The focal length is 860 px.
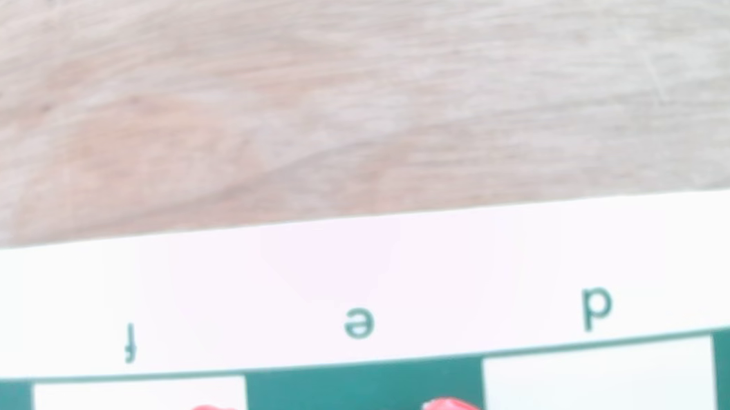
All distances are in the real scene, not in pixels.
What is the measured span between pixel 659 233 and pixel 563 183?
0.018 metres

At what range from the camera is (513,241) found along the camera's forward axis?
0.431 ft

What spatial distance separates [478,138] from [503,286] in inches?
0.96

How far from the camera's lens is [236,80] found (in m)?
0.142

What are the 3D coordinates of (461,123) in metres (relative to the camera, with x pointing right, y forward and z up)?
(0.016, 0.137, 0.013)

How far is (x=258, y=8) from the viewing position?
145 mm

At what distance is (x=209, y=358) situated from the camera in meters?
0.132

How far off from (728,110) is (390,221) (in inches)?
2.42

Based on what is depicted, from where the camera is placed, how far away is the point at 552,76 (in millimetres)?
137

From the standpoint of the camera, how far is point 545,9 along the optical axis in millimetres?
140

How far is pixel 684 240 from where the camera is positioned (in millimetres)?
129

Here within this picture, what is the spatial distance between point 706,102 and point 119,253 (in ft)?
0.336

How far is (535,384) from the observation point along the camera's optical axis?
126 mm

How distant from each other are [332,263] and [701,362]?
0.061 meters

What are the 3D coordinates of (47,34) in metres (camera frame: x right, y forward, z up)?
(-0.059, 0.148, 0.033)

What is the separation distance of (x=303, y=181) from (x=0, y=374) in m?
0.062

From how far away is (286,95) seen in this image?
0.141 metres

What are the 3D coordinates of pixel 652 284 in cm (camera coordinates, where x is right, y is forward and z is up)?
(4.5, 12.8, -1.2)
